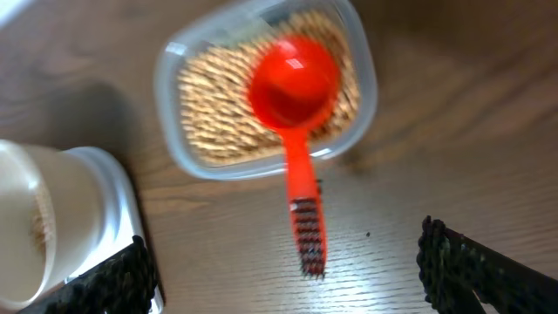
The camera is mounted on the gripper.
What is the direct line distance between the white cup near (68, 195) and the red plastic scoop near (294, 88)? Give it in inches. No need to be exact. 9 inches
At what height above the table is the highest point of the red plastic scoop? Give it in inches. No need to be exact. 3 inches
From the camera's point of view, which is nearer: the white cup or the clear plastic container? The clear plastic container
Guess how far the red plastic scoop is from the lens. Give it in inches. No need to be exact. 8 inches
